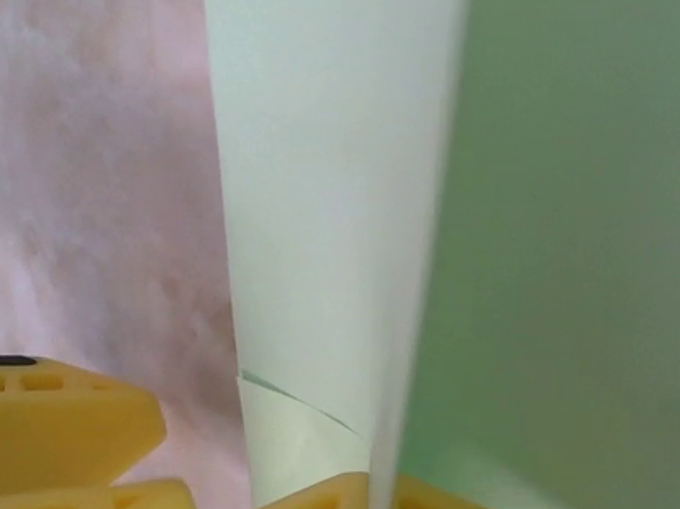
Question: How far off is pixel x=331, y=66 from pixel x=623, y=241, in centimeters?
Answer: 6.4 cm.

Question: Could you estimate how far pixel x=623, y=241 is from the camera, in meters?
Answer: 0.084 m.

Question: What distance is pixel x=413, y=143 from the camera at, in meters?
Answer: 0.110 m.

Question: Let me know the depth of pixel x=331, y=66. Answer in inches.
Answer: 4.8 in.

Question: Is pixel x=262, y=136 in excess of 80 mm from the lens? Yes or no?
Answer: Yes.

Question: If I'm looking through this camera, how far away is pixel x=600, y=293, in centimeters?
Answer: 8.7 cm.

